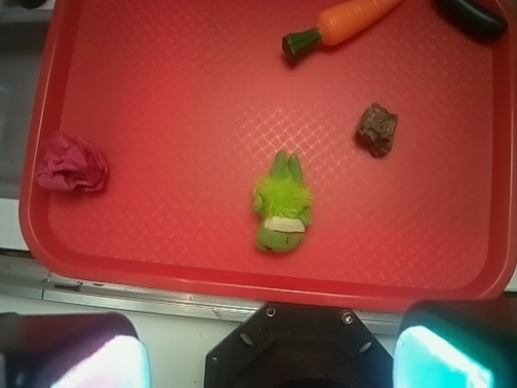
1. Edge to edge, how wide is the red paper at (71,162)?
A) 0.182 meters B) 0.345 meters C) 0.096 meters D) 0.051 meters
D)
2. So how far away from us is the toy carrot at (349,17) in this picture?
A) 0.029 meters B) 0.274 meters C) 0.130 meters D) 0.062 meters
B)
